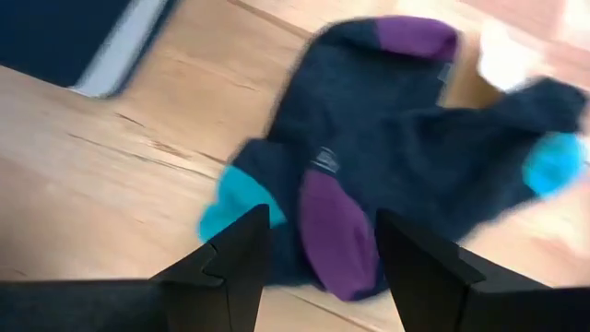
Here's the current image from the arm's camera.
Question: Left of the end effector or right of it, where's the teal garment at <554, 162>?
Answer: Right

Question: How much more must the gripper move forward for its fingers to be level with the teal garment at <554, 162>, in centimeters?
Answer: 4.1 cm

